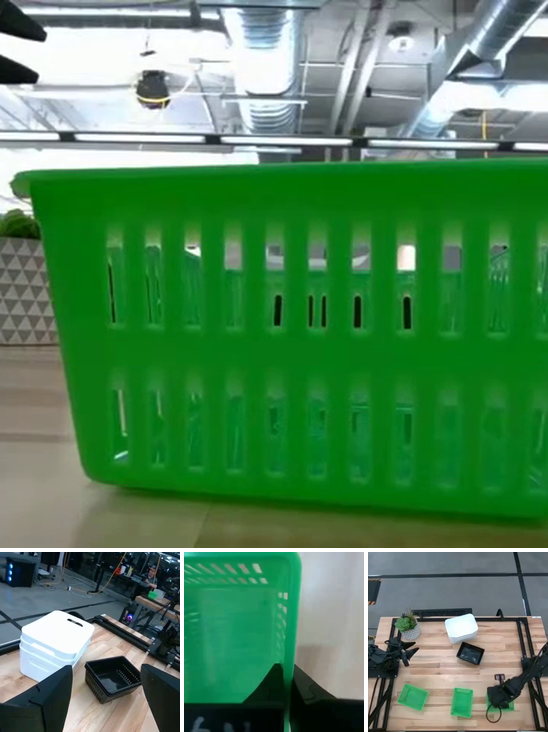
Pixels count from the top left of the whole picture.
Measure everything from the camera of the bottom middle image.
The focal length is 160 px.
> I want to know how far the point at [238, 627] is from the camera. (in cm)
16.1cm
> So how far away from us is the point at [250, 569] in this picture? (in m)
0.111m
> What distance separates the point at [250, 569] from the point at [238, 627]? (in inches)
2.5in
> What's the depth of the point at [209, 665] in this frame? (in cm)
17.3cm
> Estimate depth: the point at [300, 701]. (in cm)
6.3cm
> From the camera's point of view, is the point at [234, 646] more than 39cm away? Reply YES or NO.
NO
